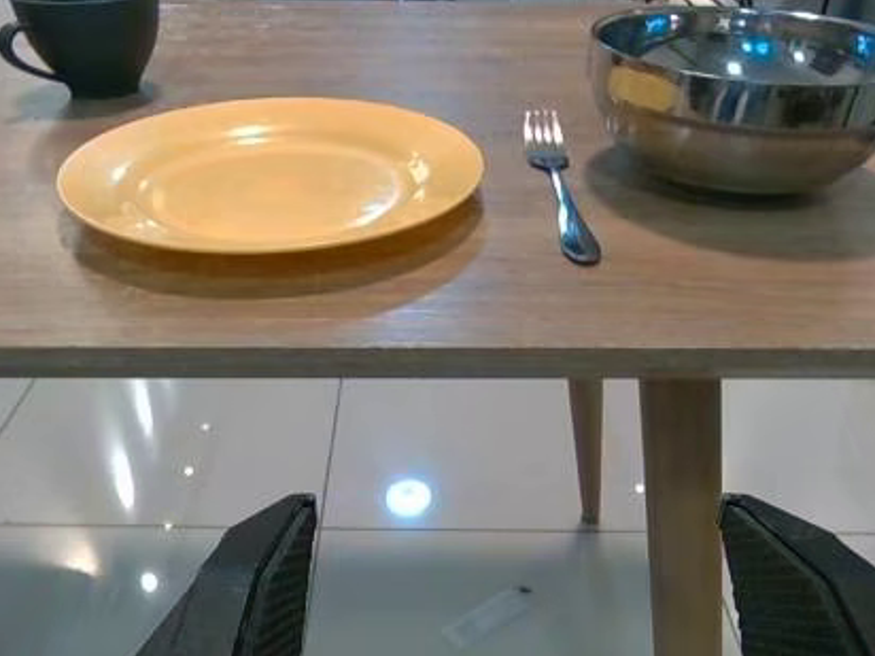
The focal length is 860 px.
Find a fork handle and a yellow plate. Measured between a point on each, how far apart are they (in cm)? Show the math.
Fork handle: pixel (578, 240), depth ≈ 38.3 cm
Yellow plate: pixel (281, 173), depth ≈ 45.0 cm
Difference across the image ≈ 15.2 cm
Depth difference = 45.0 - 38.3 = 6.7 cm
Straight-line distance = √(difference across the image² + depth difference²) = √(15.2² + 6.7²) = 16.6 cm
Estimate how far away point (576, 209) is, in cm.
41.0
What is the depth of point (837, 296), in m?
0.352
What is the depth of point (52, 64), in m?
0.547
